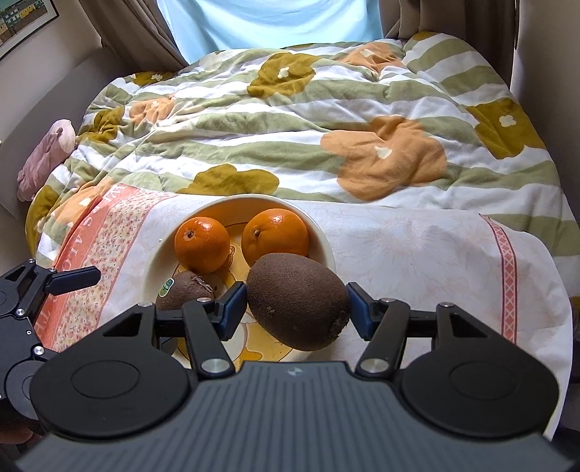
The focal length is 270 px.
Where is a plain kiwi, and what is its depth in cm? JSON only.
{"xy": [297, 298], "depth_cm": 11.8}
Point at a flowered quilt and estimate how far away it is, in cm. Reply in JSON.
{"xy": [415, 123], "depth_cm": 56.8}
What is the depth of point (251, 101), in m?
0.80
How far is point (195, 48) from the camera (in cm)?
130.0
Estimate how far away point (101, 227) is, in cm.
37.9
